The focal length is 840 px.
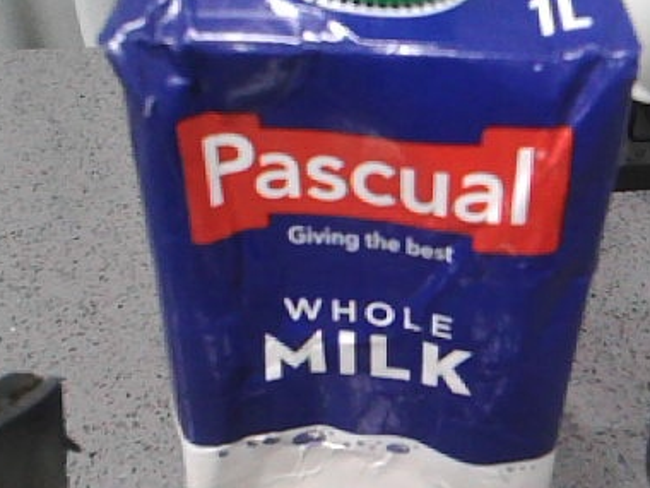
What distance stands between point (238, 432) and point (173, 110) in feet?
0.210

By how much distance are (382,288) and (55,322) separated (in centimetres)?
24.4

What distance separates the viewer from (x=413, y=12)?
11.1cm

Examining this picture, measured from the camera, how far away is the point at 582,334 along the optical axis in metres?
0.323

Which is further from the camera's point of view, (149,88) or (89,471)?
(89,471)

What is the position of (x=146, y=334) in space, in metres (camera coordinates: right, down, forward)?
(-0.070, 0.036, 0.336)

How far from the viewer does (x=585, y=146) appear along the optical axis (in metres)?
0.112

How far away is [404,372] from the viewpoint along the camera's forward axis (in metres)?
0.141

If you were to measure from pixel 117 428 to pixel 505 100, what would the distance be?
0.757ft

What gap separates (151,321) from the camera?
0.341 metres

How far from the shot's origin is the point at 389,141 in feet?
0.373

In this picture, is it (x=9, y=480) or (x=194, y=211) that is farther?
(x=194, y=211)

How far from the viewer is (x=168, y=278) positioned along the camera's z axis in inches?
5.18

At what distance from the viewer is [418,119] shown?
0.366ft

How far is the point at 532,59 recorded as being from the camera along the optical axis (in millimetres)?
107

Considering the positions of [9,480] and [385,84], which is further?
[385,84]

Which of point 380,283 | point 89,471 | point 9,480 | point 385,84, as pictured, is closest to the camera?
point 9,480

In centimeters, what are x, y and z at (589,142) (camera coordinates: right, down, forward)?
(3.5, -1.4, 11.1)

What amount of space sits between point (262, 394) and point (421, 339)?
0.030m

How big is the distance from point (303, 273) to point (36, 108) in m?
0.385

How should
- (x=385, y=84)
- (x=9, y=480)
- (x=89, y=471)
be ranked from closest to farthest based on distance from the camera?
(x=9, y=480)
(x=385, y=84)
(x=89, y=471)

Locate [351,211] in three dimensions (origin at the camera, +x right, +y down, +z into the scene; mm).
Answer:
(4, -5, 123)
